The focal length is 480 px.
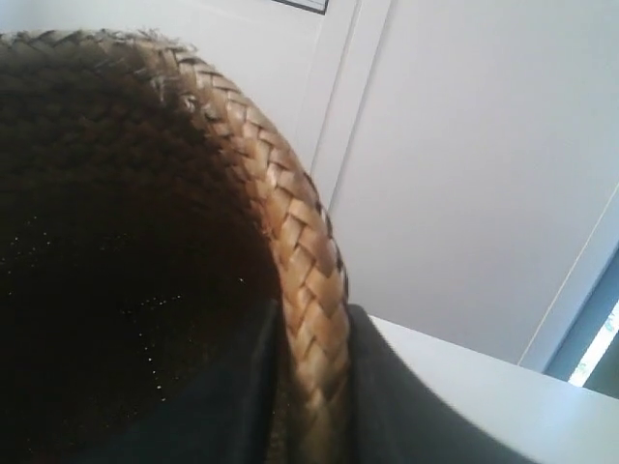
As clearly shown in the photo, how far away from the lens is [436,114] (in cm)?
100.4

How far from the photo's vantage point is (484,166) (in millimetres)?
1028

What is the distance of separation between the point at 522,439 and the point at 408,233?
61.3 centimetres

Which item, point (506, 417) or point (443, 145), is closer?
point (506, 417)

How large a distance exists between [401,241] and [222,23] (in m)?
0.630

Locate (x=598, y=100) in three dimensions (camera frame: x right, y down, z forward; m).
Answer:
(0.570, -0.218, 0.946)

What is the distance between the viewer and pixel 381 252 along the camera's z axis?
1.151 m

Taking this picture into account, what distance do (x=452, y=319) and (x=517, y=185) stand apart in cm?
37.2

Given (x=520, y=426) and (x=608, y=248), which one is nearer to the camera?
(x=520, y=426)

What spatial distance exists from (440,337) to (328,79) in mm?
696

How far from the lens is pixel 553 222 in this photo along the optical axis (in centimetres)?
105.2

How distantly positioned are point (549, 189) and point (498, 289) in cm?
26.3

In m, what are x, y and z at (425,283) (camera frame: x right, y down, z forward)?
(0.284, 0.177, 1.160)

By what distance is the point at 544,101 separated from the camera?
96.1 cm

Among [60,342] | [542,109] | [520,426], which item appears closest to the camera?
[60,342]

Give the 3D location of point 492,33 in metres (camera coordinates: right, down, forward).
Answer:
(0.358, -0.344, 0.932)

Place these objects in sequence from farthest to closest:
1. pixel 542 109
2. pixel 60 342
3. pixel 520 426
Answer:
pixel 542 109, pixel 520 426, pixel 60 342

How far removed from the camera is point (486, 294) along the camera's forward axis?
114.4 cm

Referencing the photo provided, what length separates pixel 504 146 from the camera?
1.005 meters

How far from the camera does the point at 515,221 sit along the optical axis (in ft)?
3.492

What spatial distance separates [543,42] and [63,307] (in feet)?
3.231

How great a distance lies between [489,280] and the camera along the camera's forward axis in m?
1.129

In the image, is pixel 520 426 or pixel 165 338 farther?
pixel 520 426
